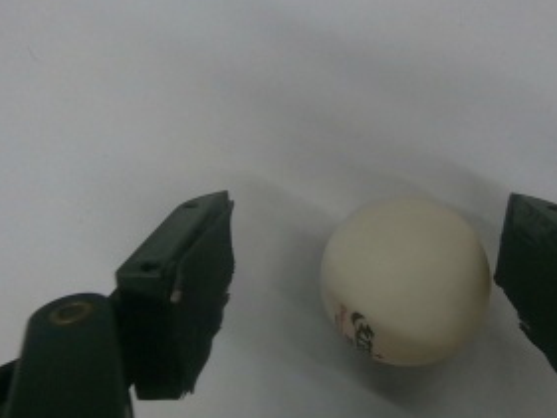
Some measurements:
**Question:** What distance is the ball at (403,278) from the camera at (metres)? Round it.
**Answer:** About 0.09 metres.

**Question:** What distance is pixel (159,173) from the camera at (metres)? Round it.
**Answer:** About 0.14 metres.

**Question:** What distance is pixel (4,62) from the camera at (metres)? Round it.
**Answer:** About 0.16 metres.

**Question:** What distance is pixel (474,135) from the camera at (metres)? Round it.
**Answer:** About 0.13 metres.

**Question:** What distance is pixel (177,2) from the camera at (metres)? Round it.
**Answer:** About 0.16 metres.

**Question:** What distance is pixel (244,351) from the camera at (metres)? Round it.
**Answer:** About 0.12 metres.

